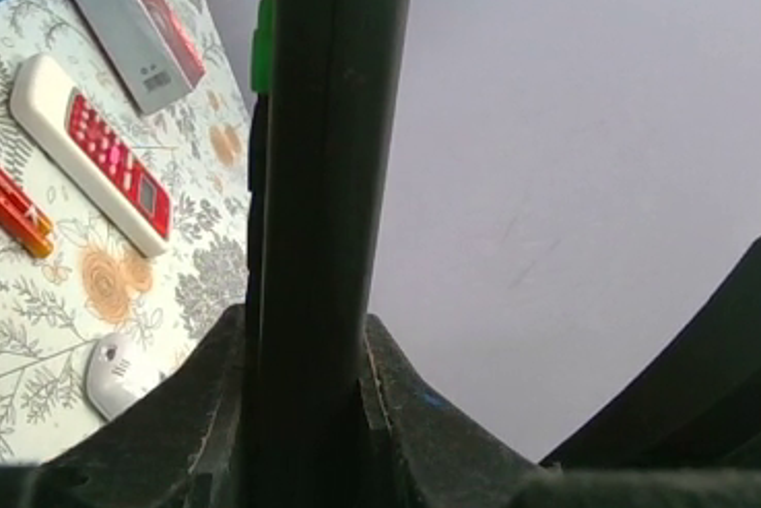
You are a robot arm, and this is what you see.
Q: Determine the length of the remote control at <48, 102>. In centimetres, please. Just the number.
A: 13.1
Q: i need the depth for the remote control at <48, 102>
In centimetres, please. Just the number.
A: 43.0
